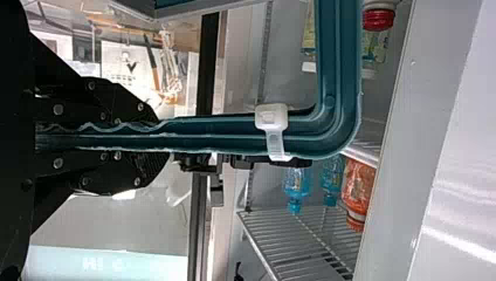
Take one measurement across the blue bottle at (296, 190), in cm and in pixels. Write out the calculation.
Real span ≈ 5.4 cm
Endpoints: (284, 190), (309, 190)
Apparent span = 309 - 284 = 25 px
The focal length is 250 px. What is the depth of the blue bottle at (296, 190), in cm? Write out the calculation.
Depth = focal length × real span / apparent span = 250 × 5.4 / 25 = 54.0 cm
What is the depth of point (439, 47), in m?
0.151
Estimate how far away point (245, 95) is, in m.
0.629
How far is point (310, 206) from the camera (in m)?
0.777
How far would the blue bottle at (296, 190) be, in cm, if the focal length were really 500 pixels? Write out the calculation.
Depth = focal length × real span / apparent span = 500 × 5.4 / 25 = 108.0 cm
